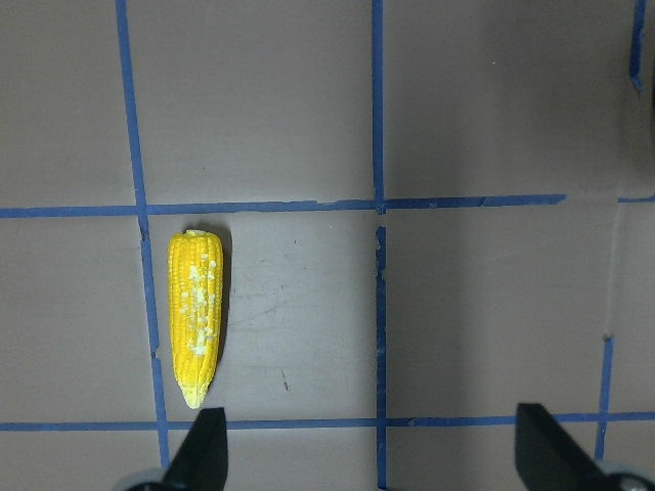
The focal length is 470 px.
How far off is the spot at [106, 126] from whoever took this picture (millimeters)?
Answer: That's 465 millimeters.
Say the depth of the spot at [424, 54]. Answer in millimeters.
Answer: About 450 millimeters from the camera.
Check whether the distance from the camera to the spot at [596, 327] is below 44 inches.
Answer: Yes
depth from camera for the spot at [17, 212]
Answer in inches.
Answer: I'd say 19.0 inches.
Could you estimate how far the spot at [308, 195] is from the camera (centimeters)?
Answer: Somewhere near 47.7 centimeters.
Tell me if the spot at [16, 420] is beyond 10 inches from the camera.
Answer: Yes
